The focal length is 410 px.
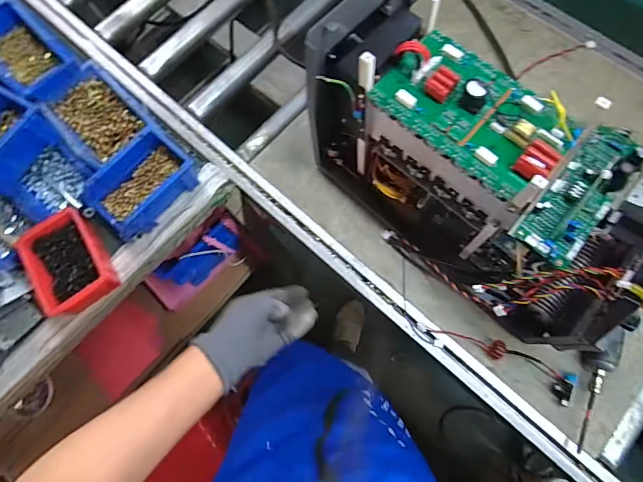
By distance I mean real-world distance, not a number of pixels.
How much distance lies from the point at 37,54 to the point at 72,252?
360 millimetres

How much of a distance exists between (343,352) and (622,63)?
1.001m

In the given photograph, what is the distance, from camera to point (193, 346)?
17.10 inches

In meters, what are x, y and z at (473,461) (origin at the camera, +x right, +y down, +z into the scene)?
(0.444, 0.637, 1.202)

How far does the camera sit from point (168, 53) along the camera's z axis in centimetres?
85.7

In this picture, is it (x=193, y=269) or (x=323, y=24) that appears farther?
(x=193, y=269)

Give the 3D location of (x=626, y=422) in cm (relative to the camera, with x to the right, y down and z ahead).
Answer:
(45.0, 26.5, 59.2)

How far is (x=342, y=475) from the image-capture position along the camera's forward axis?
1.513 feet

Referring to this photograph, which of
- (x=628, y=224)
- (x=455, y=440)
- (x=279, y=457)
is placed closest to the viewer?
(x=628, y=224)

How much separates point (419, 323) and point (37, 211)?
62.3cm

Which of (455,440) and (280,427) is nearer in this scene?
(280,427)

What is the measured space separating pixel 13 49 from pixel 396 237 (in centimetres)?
73.2

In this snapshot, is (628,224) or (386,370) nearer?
(628,224)

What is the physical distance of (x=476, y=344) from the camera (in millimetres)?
621

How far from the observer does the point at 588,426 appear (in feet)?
1.866

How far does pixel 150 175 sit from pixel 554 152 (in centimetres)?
60.1

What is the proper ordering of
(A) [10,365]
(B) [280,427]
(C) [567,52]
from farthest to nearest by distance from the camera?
(C) [567,52], (A) [10,365], (B) [280,427]

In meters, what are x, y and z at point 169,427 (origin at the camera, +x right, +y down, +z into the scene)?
(-0.137, 0.168, 0.393)

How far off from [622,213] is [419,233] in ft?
1.032

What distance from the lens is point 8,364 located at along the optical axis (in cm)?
65.6

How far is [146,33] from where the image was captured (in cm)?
118.3

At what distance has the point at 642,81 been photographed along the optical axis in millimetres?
703

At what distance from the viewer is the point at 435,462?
4.118 ft
